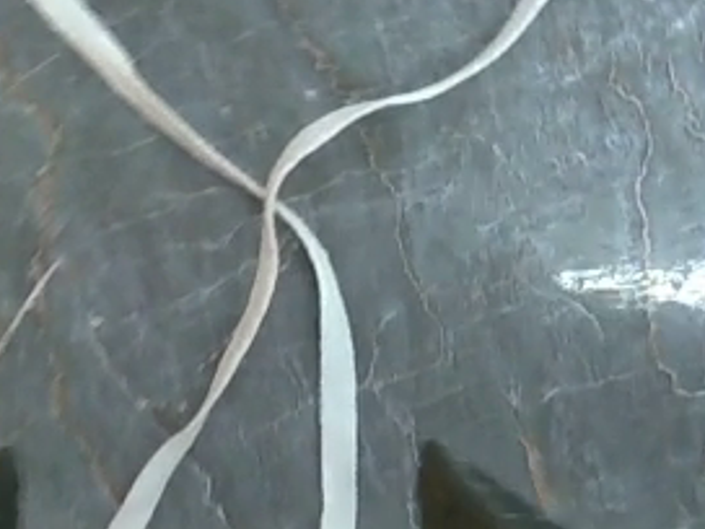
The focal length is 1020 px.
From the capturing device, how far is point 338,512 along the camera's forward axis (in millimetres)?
240

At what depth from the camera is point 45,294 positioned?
236mm

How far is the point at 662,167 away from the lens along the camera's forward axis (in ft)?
0.734

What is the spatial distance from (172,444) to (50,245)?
5.6 cm

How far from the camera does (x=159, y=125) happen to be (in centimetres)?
22.4

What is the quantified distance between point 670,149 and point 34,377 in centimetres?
15.2

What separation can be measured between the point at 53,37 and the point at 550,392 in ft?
0.449

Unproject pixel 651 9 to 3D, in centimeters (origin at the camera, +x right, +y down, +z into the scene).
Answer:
(6.0, -5.1, 21.9)

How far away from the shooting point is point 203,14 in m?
0.223

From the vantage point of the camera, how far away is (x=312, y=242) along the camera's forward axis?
22.3 centimetres

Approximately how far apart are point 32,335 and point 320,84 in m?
0.090

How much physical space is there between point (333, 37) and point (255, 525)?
115 mm

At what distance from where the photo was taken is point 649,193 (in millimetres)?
225

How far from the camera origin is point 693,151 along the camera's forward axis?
0.223 m

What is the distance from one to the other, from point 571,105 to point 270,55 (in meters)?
0.064

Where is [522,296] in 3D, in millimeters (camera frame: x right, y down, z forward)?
(37, 8, 230)

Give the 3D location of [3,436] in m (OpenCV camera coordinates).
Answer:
(-0.087, 0.043, 0.242)

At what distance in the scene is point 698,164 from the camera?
223 millimetres
